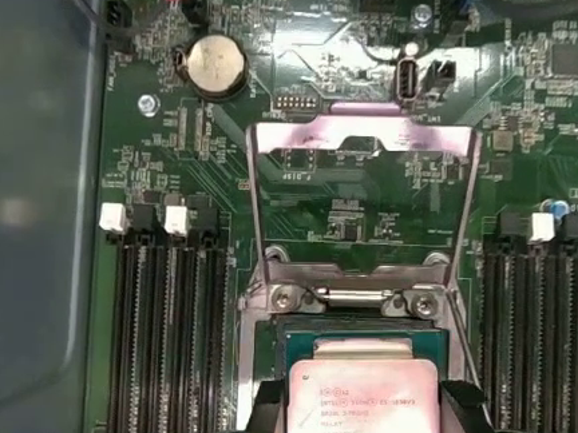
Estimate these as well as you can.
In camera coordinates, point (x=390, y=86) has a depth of eighteen centimetres.
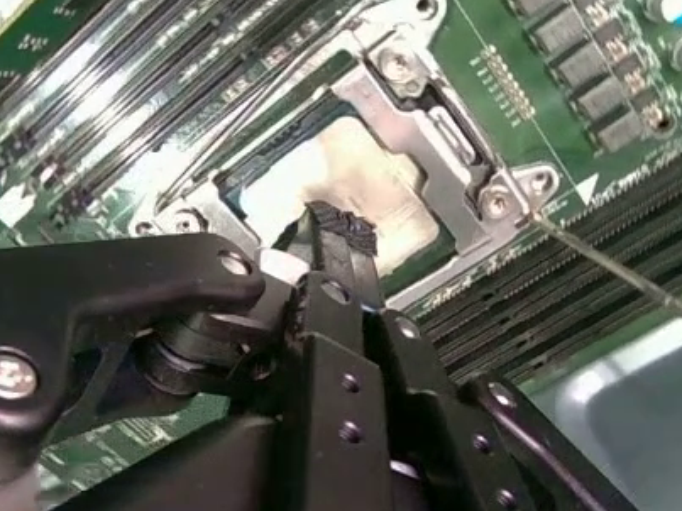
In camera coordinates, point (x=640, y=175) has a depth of nineteen centimetres.
